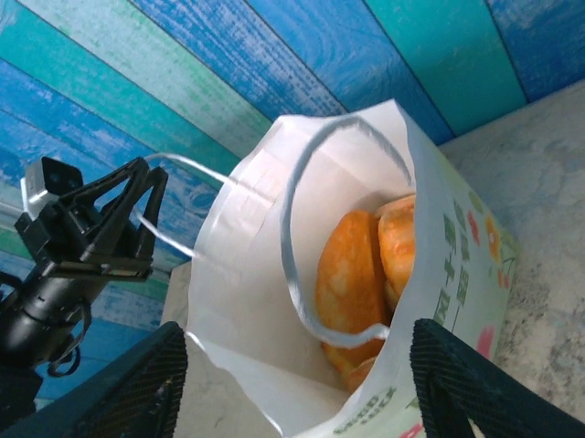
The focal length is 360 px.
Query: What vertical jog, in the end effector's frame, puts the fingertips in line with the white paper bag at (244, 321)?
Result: Move 14.4cm down.
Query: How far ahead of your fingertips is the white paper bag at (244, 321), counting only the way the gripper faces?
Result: 15.5cm ahead.
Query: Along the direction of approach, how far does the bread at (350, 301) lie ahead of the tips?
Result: Approximately 16.8cm.
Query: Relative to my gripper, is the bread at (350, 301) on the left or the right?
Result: Should be right.
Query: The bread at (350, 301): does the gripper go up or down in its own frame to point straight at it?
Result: You'd move down.
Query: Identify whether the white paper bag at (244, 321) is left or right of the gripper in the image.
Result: Left, no doubt.
